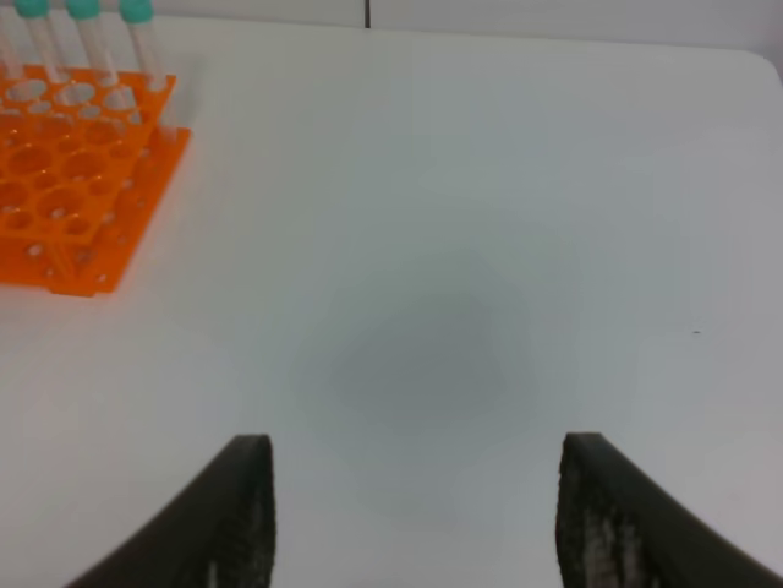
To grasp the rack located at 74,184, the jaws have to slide left.
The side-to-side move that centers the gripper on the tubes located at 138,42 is 15 cm to the left.
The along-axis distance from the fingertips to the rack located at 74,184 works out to 34 cm.
